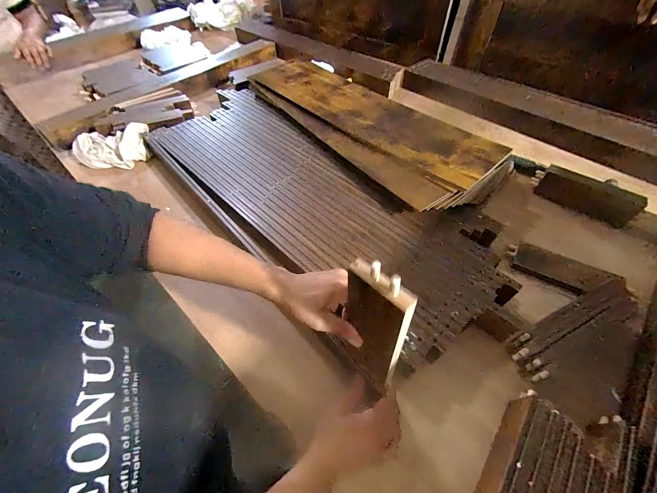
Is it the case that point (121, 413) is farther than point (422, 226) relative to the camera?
No

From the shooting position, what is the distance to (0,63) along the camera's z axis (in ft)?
3.296

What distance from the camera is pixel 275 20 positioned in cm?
126.0

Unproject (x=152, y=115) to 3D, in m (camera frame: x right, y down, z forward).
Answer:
(-0.519, -0.387, 0.817)

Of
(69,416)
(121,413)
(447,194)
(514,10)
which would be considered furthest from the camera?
(514,10)

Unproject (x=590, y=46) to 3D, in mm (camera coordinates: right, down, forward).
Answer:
(654, -498, 688)

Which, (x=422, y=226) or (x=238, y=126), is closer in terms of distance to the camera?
(x=422, y=226)

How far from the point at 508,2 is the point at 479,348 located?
0.877m

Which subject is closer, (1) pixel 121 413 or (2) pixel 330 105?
(1) pixel 121 413

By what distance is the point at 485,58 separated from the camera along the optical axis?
84.2cm

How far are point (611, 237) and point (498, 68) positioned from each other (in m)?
0.576

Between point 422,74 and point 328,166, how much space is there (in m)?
0.614

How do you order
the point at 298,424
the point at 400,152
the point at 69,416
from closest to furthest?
the point at 69,416, the point at 298,424, the point at 400,152

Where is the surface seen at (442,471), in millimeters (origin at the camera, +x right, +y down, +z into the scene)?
(142, 279, 345)

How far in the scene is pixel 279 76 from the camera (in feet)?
2.679

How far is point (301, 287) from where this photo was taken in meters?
0.316

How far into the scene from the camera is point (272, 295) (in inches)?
12.61

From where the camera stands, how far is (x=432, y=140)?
0.611m

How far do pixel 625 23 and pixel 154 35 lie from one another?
1646 mm

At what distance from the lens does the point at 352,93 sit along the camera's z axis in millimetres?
771

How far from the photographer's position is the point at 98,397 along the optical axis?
0.650 feet

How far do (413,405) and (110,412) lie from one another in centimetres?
36.1

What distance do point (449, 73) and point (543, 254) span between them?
70.2 centimetres
